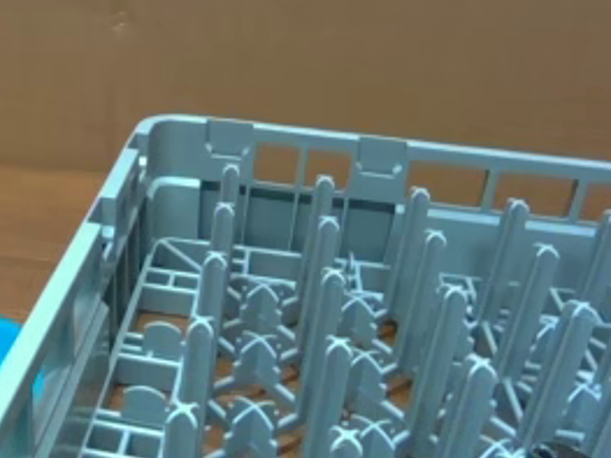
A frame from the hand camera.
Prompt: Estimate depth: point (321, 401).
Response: Roughly 29.6 cm from the viewpoint.

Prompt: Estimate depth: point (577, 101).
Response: Roughly 59.4 cm from the viewpoint.

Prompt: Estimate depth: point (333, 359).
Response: Roughly 29.1 cm from the viewpoint.

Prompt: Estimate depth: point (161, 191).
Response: Roughly 46.6 cm from the viewpoint.

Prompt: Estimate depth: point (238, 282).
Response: Roughly 45.8 cm from the viewpoint.

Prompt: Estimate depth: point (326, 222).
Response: Roughly 43.1 cm from the viewpoint.

